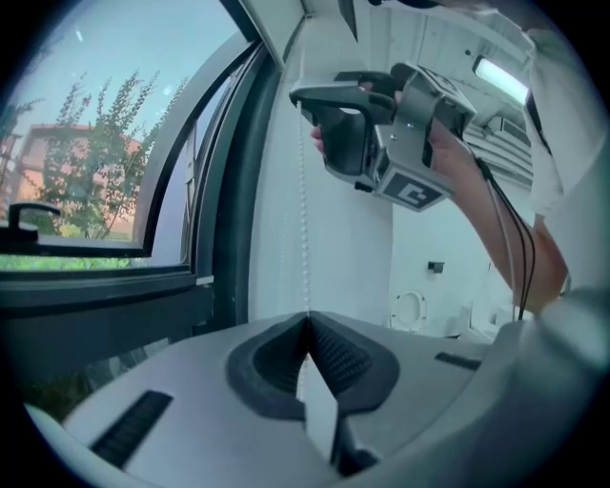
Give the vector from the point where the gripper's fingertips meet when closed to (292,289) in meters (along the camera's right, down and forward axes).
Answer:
(-0.028, 0.021, 0.113)

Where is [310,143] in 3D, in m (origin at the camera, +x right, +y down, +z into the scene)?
(0.009, -0.178, 0.228)

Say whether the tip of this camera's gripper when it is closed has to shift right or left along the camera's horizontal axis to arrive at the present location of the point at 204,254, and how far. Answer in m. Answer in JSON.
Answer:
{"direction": "left", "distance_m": 0.157}

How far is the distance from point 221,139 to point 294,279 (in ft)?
0.86

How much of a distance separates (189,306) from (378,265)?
0.945ft

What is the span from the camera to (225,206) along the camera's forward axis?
220 mm

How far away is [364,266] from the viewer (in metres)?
0.19

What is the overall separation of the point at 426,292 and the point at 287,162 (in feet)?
6.19

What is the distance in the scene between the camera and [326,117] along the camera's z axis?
0.12 m

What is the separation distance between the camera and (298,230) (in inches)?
8.84

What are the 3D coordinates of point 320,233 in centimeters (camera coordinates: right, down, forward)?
(2.4, -1.3, 21.5)

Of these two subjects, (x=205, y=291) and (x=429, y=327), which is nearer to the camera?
(x=205, y=291)

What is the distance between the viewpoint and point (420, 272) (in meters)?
1.34

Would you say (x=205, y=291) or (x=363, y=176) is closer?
(x=363, y=176)

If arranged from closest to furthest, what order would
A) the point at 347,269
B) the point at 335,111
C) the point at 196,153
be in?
1. the point at 335,111
2. the point at 347,269
3. the point at 196,153

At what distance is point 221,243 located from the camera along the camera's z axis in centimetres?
21.8

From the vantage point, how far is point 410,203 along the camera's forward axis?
11.8 centimetres

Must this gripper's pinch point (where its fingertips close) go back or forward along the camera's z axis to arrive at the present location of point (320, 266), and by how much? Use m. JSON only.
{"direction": "forward", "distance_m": 0.102}

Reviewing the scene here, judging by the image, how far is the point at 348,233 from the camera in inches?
7.99

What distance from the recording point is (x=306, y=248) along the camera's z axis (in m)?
0.22

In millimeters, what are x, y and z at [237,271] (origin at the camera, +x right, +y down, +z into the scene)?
(-106, 45, 213)

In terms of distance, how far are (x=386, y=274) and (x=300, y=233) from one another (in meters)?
0.14

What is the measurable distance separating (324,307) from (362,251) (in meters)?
0.10

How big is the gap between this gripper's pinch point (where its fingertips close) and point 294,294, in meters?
0.12

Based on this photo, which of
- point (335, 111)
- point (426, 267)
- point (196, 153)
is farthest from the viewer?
point (426, 267)

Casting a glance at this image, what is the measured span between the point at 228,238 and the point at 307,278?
142mm

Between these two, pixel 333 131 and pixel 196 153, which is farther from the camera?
pixel 196 153
